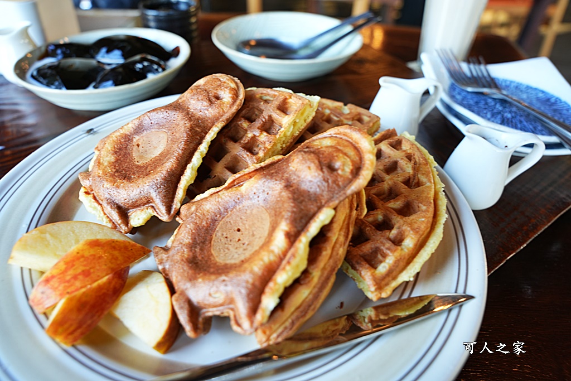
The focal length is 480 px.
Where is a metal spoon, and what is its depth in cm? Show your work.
Position in the image: (299, 46)
Edge pixels: (242, 52), (380, 19)
Size in pixels = √((380 − 242)² + (52 − 19)²) = 142 px
Physical size ≈ 13.1 cm
Distance from the camera = focal length × physical size ÷ size in pixels = 480 × 13.1 ÷ 142 = 44.3 cm
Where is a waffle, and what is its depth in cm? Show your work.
Position in the image: (260, 231)
Edge pixels: (175, 309), (364, 133)
Size in pixels = √((364 − 175)² + (309 − 133)²) = 258 px
Physical size ≈ 11.2 cm
Distance from the camera = focal length × physical size ÷ size in pixels = 480 × 11.2 ÷ 258 = 20.8 cm
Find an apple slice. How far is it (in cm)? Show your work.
Position in the image: (56, 242)
Edge pixels: (8, 260), (114, 229)
Size in pixels = √((114 − 8)² + (260 − 229)²) = 110 px
Physical size ≈ 5.3 cm
Distance from the camera = focal length × physical size ÷ size in pixels = 480 × 5.3 ÷ 110 = 23.1 cm
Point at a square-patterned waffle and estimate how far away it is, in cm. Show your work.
Position in the image: (397, 217)
Edge pixels: (377, 299), (412, 138)
Size in pixels = √((412 − 377)² + (299 − 138)²) = 165 px
Physical size ≈ 8.4 cm
Distance from the camera = focal length × physical size ÷ size in pixels = 480 × 8.4 ÷ 165 = 24.4 cm
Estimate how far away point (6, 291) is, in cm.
22.2
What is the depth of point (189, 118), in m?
0.262
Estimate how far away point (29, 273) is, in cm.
23.0
